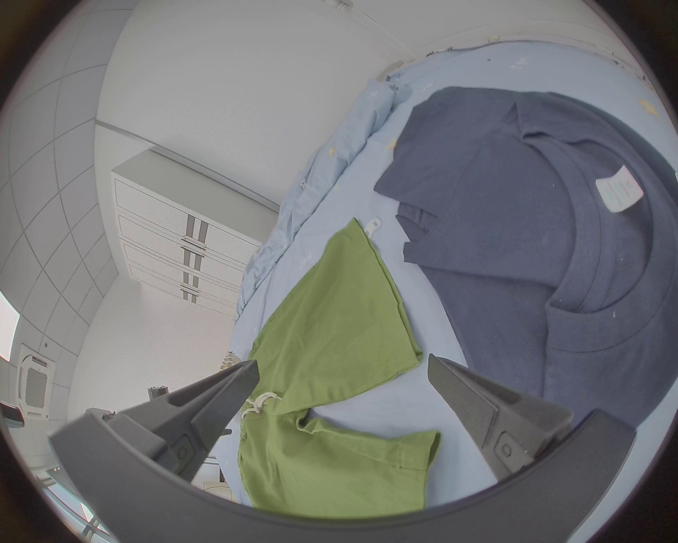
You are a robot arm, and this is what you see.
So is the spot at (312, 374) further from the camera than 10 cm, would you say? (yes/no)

Yes

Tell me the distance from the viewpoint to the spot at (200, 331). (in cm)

About 209.2 cm

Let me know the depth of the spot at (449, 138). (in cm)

About 18.5 cm

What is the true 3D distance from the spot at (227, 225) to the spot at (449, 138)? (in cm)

About 148.8 cm

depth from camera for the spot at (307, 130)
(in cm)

About 120.7 cm

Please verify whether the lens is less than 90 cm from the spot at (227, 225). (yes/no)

No

